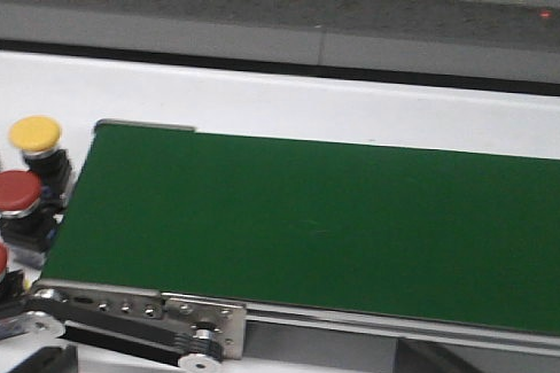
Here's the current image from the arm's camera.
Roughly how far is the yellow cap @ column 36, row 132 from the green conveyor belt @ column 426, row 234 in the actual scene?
28.7 cm
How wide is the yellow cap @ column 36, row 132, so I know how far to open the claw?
3.7 cm
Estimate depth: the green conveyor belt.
36.9 cm
